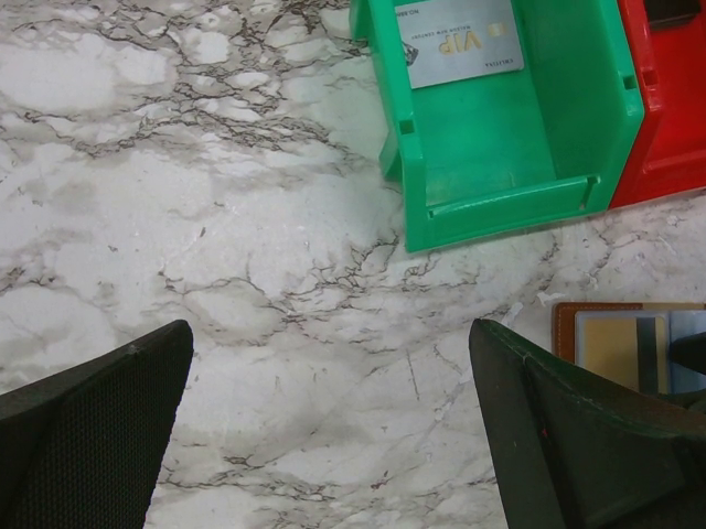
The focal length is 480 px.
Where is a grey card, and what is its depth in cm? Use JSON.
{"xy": [461, 44], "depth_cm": 30.0}
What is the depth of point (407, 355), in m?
0.297
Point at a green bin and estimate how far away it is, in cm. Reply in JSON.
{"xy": [506, 148], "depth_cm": 30.2}
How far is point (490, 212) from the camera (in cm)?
25.9
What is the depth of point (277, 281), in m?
0.295
